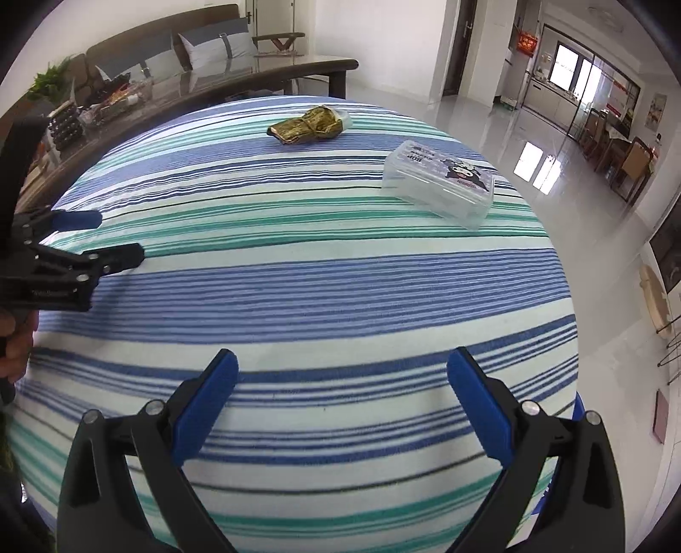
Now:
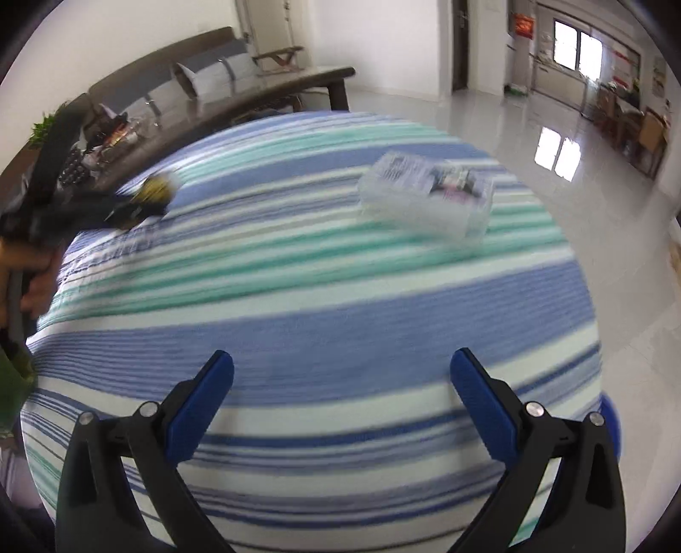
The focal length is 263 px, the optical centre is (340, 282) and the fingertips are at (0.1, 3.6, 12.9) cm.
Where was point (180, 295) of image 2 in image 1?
[206, 240]
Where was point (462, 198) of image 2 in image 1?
[470, 186]
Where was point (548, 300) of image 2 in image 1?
[533, 277]
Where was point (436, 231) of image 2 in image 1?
[443, 210]
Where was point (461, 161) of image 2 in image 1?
[465, 158]
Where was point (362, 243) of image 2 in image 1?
[384, 211]
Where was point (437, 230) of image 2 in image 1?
[444, 209]
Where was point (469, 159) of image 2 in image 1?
[470, 158]
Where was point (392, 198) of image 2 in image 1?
[413, 178]
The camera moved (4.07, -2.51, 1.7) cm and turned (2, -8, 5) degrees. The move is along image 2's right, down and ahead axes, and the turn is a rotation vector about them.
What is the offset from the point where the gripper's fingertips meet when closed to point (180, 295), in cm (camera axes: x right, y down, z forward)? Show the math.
In image 1: (206, 240)
Lens distortion: too large to triangulate
Estimated depth ≈ 16.0 cm
Right of the camera ≈ -11.3 cm
Down from the camera ≈ 1.0 cm
From the fingertips = (right, down, depth) - fingertips = (-11.3, 1.0, 16.0) - (0.1, 3.6, 12.9) = (-11.4, -2.6, 3.1) cm
Between the fingers? no
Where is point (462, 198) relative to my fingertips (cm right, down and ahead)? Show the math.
In image 1: (470, 186)
Lens distortion: too large to triangulate
Estimated depth ≈ 14.2 cm
Right of the camera ≈ 7.5 cm
Down from the camera ≈ -5.1 cm
From the fingertips = (right, down, depth) - fingertips = (7.5, -5.1, 14.2) - (0.1, 3.6, 12.9) = (7.4, -8.7, 1.3) cm
Between the fingers? no
